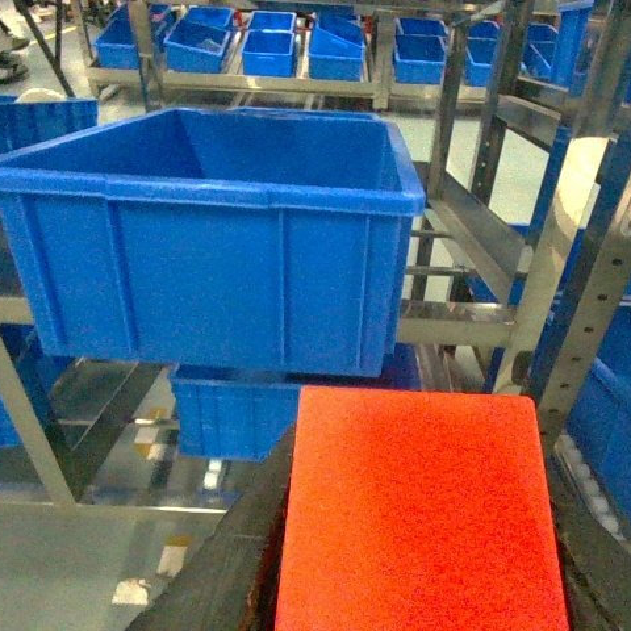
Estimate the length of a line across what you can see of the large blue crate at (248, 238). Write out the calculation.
True size ≈ 32.6 cm
Edge pixels: (2, 224), (408, 248)
Apparent size = √((408 − 2)² + (248 − 224)²) = 407 px
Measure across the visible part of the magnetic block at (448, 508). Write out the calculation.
True size ≈ 3.5 cm
Edge pixels: (287, 508), (550, 508)
Apparent size = 550 − 287 = 263 px
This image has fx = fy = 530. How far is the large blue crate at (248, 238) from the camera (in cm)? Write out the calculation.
Depth = focal length × true size ÷ apparent size = 530 × 32.6 ÷ 407 = 42.5 cm
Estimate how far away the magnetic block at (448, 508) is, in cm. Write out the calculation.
Depth = focal length × true size ÷ apparent size = 530 × 3.5 ÷ 263 = 7.1 cm
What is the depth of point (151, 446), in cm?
129.5
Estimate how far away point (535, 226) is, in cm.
60.2
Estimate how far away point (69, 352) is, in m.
0.48
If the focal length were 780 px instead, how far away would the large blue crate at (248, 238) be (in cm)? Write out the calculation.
Depth = focal length × true size ÷ apparent size = 780 × 32.6 ÷ 407 = 62.5 cm
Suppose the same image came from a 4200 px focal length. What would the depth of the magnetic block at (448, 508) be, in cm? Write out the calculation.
Depth = focal length × true size ÷ apparent size = 4200 × 3.5 ÷ 263 = 55.9 cm
